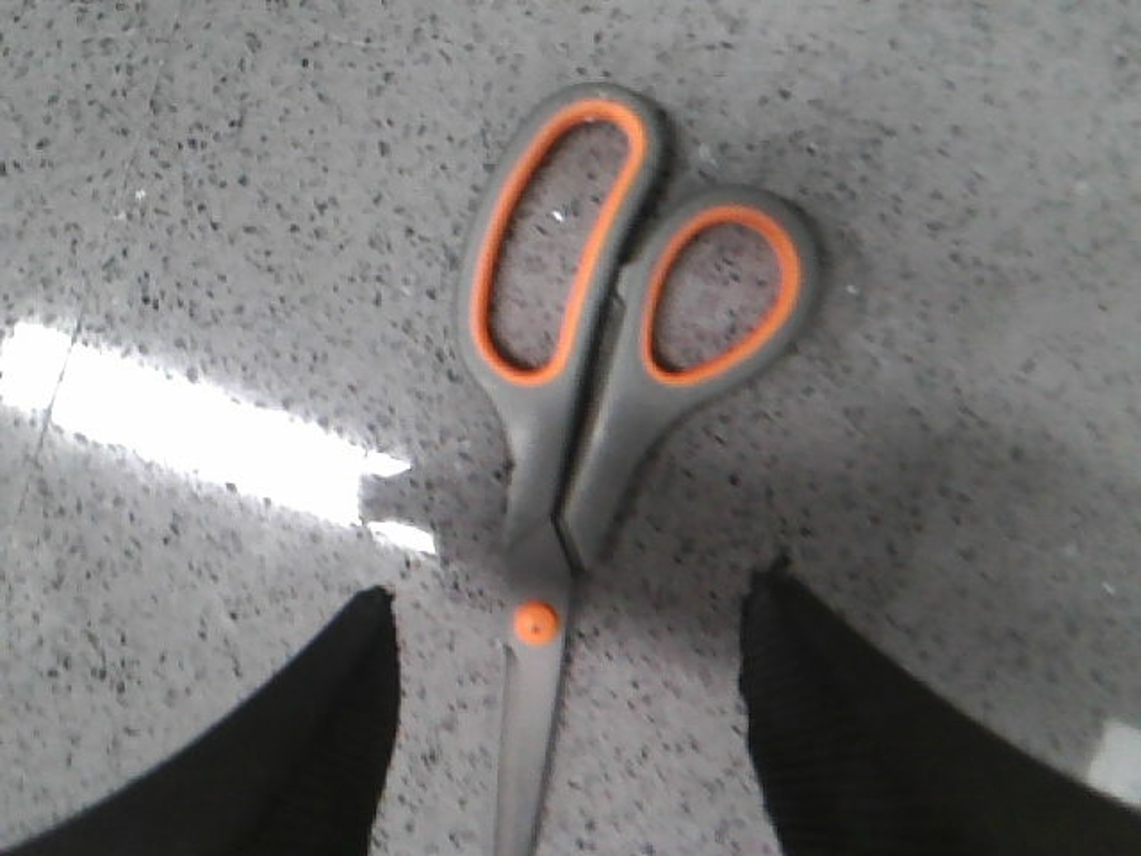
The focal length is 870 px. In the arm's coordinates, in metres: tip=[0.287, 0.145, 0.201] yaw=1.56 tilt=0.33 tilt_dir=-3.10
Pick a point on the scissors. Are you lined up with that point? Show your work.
Scissors: pixel (583, 414)
Going straight down, the gripper lands at: (584, 538)
Gap right in the image ≈ 0.001 m
Gap up in the image ≈ 0.028 m
Image right, in the arm's axes = (cos(yaw), sin(yaw)) = (cos(1.56), sin(1.56)) = (0.011, 1.000)
Image up, in the arm's axes = (-sin(yaw), cos(yaw)) = (-1.000, 0.011)
Move = gap right · image right + gap up · image up = 0.001 · (0.011, 1.000) + 0.028 · (-1.000, 0.011) = (-0.028, 0.001) m
Target = tip + move = (0.287, 0.145) + (-0.028, 0.001) = (0.259, 0.146) m
Distance to move = √((-0.028)² + 0.001²) = 0.028 m
Lined up (within 0.02 m)? 0.028 ≥ 0.02, so no
